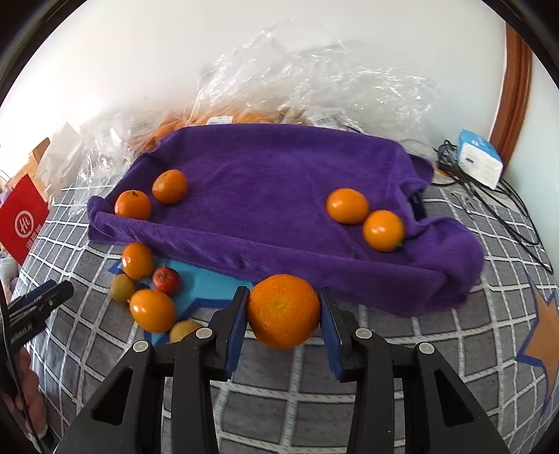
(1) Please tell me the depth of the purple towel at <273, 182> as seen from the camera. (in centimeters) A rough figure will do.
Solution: Depth: 23 centimeters.
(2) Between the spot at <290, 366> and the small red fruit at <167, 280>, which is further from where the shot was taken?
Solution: My answer is the small red fruit at <167, 280>.
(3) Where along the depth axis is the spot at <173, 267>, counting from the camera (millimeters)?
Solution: About 166 millimeters from the camera.
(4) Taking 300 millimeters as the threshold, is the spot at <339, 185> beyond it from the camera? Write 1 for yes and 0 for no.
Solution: 0
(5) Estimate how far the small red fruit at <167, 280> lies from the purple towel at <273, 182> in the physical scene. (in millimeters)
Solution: It's about 149 millimeters.
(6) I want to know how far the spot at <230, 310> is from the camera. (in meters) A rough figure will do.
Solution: The camera is 0.09 meters from the spot at <230, 310>.
